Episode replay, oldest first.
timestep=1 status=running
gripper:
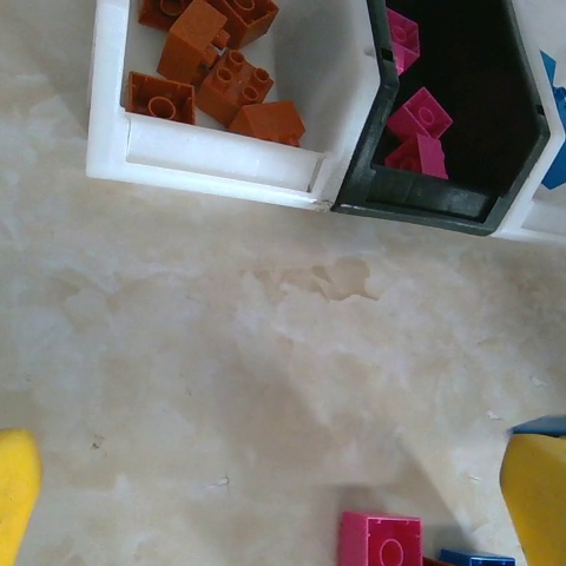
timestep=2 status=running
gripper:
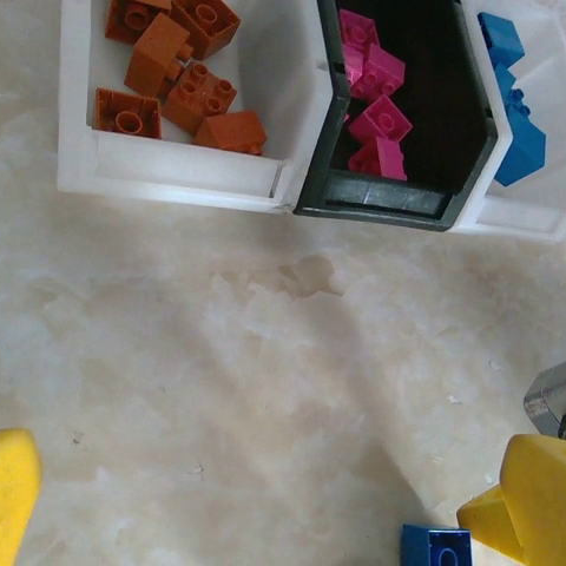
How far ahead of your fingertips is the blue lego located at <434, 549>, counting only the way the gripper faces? around 9.1 cm
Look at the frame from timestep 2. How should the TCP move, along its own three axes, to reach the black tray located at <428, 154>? right 10.9 cm / up 1.4 cm / forward 25.8 cm
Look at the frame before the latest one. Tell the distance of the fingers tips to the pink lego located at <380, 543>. around 14.9 cm
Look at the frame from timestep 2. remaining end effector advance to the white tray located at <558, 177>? around 29.1 cm
